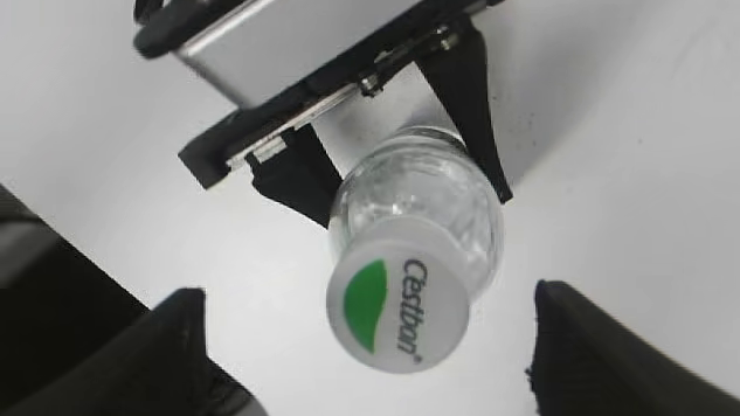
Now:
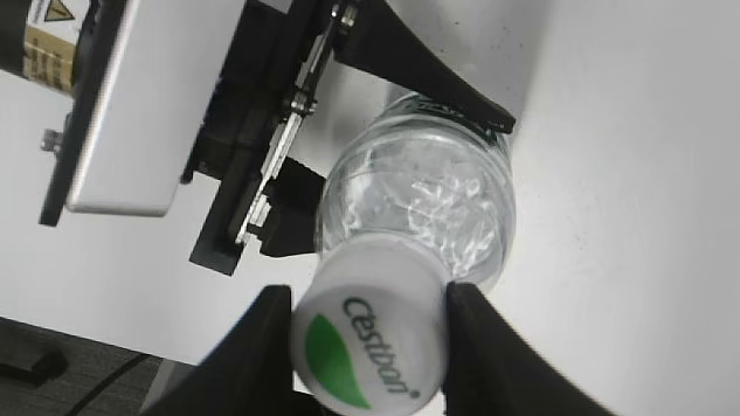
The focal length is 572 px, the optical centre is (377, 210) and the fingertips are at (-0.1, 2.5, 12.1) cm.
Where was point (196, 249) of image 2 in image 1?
[190, 148]
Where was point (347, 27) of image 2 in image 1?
[441, 48]
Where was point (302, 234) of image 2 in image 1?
[303, 189]
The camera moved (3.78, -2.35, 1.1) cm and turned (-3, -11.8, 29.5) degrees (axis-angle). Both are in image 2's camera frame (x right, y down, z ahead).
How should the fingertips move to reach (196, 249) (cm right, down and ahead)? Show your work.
Same point in image 1: (190, 148)
Lens distortion: small
Corrected for the turn = (190, 148) rotated by (3, 11.8, -29.5) degrees = (295, 189)
Shift in x = 295 - 196 = 99 px
Pixels from centre = 295 - 377 = -82 px
Depth = (focal length * move right - pixels from centre * move ahead) / shift = (572 * 3.78 - (-82) * 1.1) / 99 = (2162.16 - (-90.2)) / 99 = 2252.36 / 99 = 22.8 cm
Right of the camera = (x - centre x) * depth / focal length = (196 - 377) * 22.8 / 572 = -7.2 cm
Down from the camera = (y - centre y) * depth / focal length = (249 - 210) * 22.8 / 572 = 1.6 cm
Offset = (right, down, depth) - fingertips = (-7.2, 1.6, 22.8) - (-0.1, 2.5, 12.1) = (-7.1, -0.9, 10.7) cm
Between the fingers? no
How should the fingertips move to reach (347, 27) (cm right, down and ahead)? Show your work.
Same point in image 1: (441, 48)
Lens distortion: small
Corrected for the turn = (441, 48) rotated by (3, 11.8, -29.5) degrees = (459, -31)
Shift in x = 459 - 347 = 112 px
Pixels from centre = 459 - 377 = 82 px
Depth = (focal length * move right - pixels from centre * move ahead) / shift = (572 * 3.78 - 82 * 1.1) / 112 = (2162.16 - 90.2) / 112 = 2071.96 / 112 = 18.5 cm
Right of the camera = (x - centre x) * depth / focal length = (347 - 377) * 18.5 / 572 = -1.0 cm
Down from the camera = (y - centre y) * depth / focal length = (27 - 210) * 18.5 / 572 = -5.9 cm
Offset = (right, down, depth) - fingertips = (-1.0, -5.9, 18.5) - (-0.1, 2.5, 12.1) = (-0.9, -8.4, 6.4) cm
Between the fingers? no
